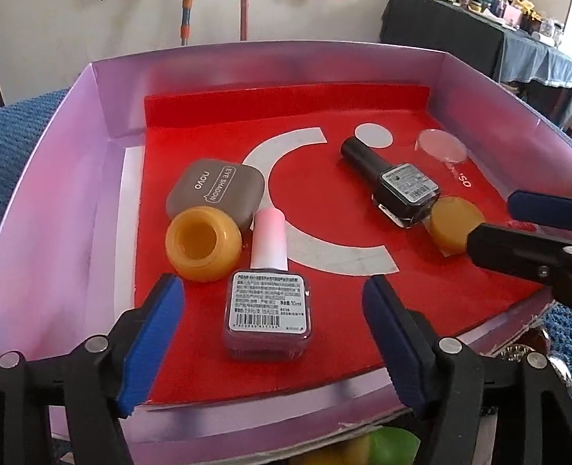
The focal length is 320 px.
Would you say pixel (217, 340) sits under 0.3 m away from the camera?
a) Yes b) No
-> a
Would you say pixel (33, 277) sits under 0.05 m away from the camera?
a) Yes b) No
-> b
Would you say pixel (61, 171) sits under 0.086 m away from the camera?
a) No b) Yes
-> a
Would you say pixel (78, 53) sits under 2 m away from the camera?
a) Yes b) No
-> a
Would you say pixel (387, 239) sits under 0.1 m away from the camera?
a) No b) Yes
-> a
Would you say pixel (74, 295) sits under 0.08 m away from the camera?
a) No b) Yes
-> a
